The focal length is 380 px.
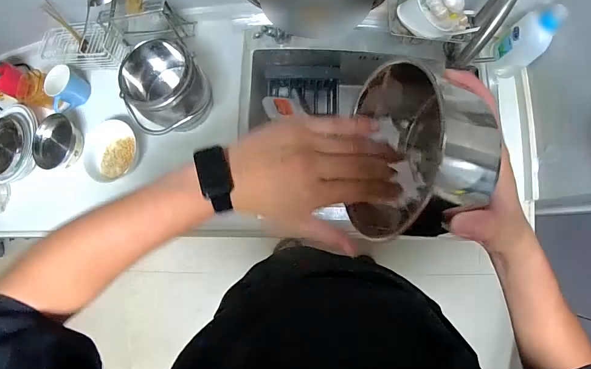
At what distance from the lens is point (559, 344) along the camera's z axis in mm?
289

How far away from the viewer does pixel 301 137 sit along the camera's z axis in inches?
12.04

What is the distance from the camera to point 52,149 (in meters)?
0.761

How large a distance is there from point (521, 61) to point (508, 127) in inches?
6.92

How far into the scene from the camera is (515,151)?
2.650 feet

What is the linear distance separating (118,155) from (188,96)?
218 mm

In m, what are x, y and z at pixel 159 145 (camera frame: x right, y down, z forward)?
(-0.309, -0.097, 0.815)

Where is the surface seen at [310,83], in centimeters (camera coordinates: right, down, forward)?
(4.1, -27.7, 99.5)

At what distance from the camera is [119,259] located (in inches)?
11.65

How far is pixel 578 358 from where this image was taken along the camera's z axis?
282mm

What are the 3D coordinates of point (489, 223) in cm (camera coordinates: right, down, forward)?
(13.1, 2.3, 22.8)

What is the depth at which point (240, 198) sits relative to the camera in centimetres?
31.9

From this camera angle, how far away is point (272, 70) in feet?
3.004

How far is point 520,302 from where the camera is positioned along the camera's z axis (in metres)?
0.311
